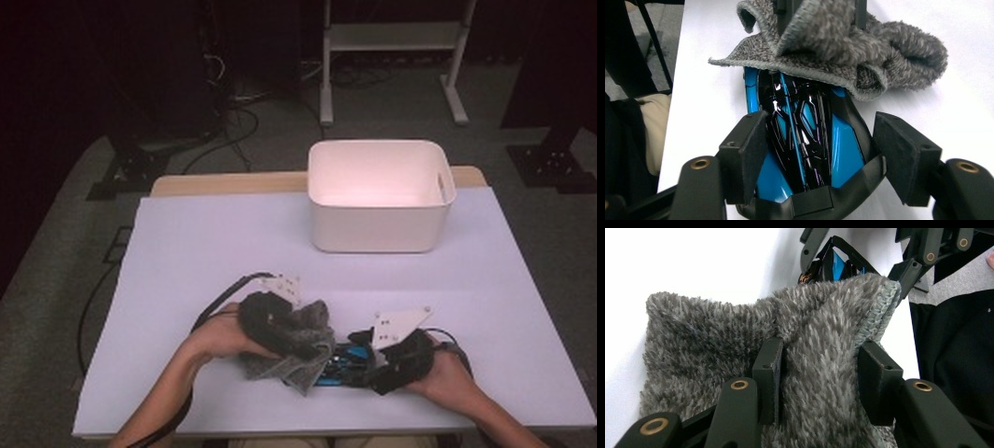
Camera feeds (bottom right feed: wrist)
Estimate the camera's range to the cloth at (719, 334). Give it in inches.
3.8
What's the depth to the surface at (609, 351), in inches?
4.7
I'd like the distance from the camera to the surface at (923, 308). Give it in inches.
13.8
